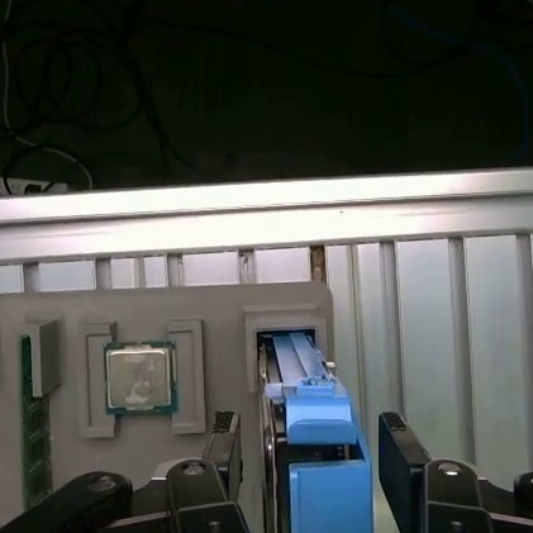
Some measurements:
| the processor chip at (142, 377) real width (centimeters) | 3.6 |
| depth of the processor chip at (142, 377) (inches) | 10.1 |
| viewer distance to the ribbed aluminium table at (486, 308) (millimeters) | 286 |
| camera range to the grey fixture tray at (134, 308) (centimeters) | 26.8 |
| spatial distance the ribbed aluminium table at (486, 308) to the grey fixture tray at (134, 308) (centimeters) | 19.7 |
